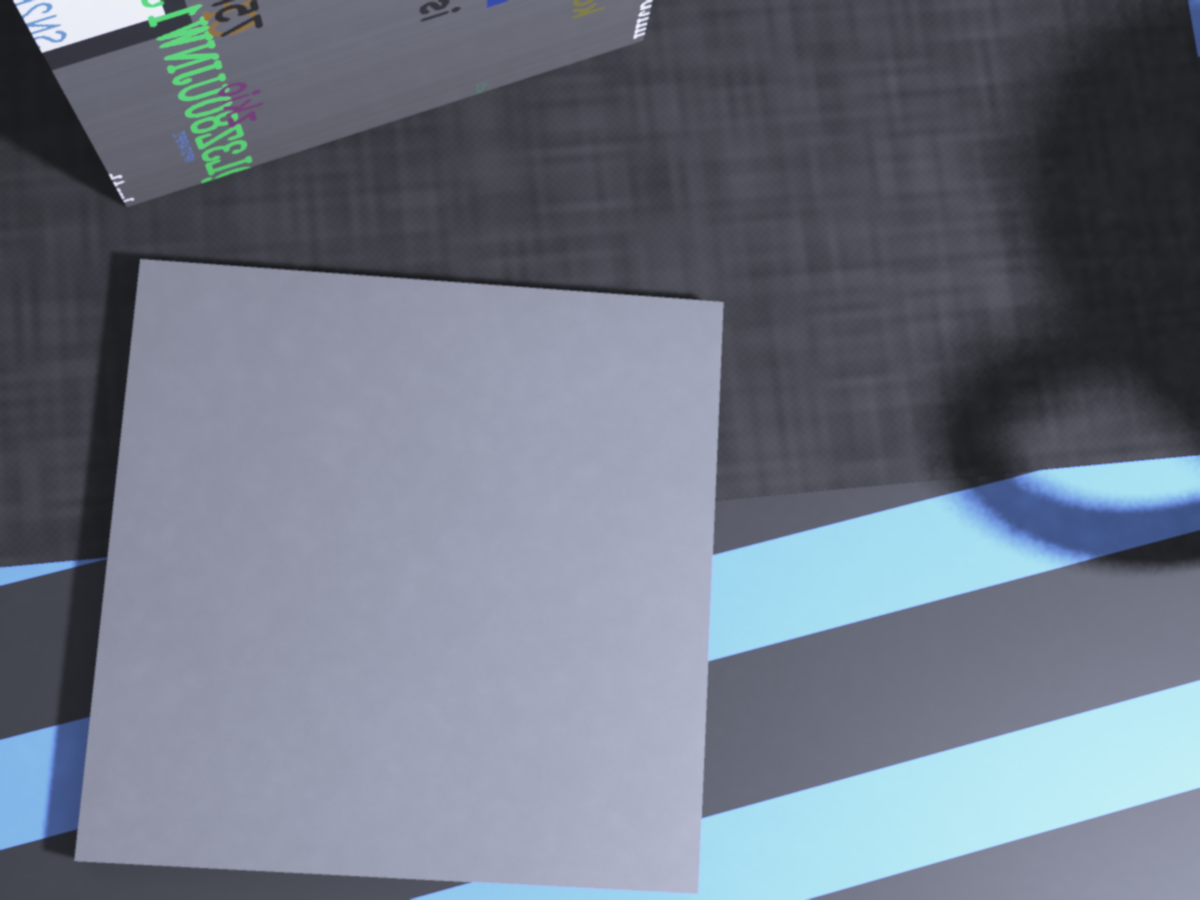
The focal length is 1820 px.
Tell me the distance from the camera to the tile at (407, 582). In millimetres, please.
297
Tell me the distance from the viewpoint to pixel (187, 141). In millimetres, please.
294
what depth is pixel (1034, 233) at
In millimetres, please.
323
Find the depth of pixel (792, 22). In millimetres, please.
328
depth from camera for pixel (1157, 796)
In millimetres, please.
305
camera to pixel (1105, 240) distance pls
In millimetres, please.
324
